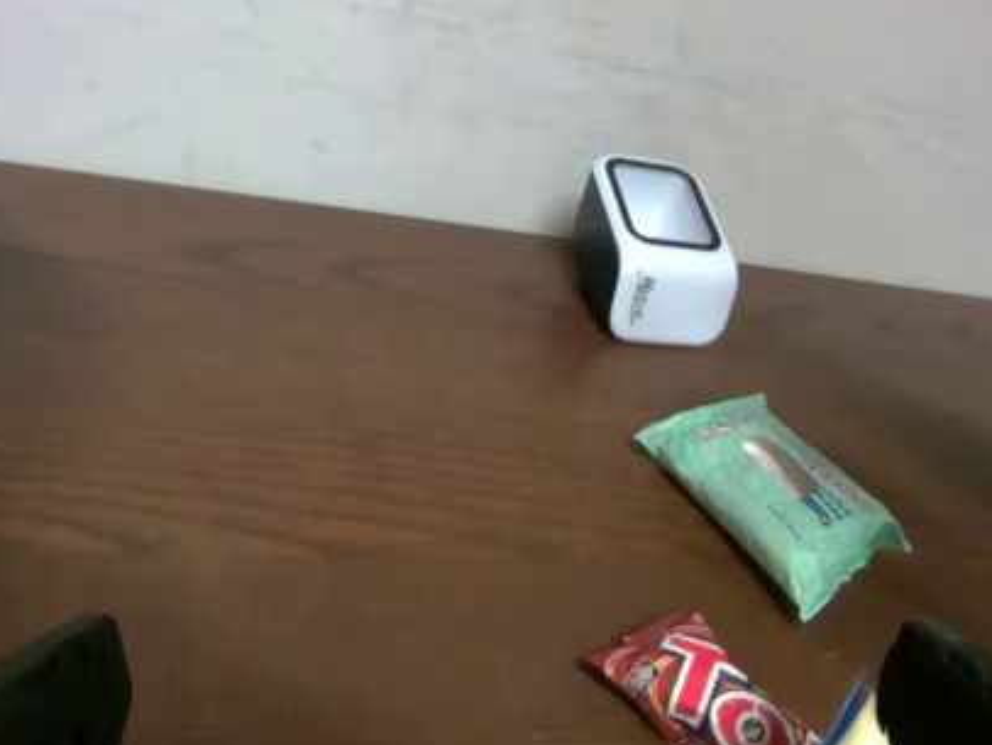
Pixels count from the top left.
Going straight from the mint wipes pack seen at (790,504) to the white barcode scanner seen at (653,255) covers 0.192 m.
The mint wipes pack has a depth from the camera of 0.366 m.
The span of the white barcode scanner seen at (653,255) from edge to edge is 0.113 m.
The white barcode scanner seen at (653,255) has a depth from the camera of 0.497 m.
